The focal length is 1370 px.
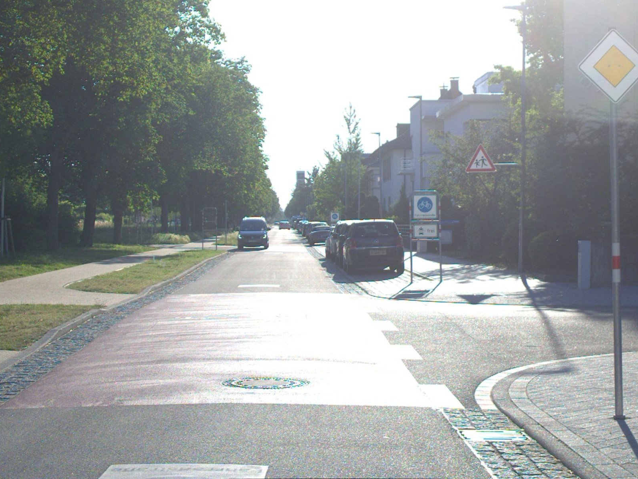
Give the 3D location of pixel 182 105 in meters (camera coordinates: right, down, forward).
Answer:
(-5.89, -5.77, 59.14)

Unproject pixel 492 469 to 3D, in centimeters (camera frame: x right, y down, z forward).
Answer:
(113, 149, 893)

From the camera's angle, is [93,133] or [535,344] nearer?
[535,344]

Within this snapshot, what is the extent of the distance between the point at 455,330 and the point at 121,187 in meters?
44.0

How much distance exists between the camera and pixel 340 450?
9.53 m

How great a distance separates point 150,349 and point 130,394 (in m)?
3.90

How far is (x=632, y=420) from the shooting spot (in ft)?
35.1

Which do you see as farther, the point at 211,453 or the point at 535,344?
the point at 535,344

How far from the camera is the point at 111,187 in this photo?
62156mm

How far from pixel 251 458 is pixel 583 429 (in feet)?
9.25

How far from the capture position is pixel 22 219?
43.4 meters

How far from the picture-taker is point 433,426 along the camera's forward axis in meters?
10.7

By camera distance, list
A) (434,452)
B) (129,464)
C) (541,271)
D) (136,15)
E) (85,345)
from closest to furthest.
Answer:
(129,464)
(434,452)
(85,345)
(136,15)
(541,271)

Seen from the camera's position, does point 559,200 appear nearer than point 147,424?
No

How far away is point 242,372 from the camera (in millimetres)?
14149

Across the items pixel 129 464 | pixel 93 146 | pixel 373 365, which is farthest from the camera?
pixel 93 146

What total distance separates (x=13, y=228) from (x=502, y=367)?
30.5 m

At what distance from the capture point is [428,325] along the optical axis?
19.9m

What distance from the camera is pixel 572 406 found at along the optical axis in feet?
38.8

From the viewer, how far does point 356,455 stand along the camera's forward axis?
935cm

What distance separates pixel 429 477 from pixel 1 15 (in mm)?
27168

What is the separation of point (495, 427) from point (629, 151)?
24180 mm

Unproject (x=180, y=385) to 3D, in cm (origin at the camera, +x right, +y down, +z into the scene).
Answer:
(-132, 139, 1308)
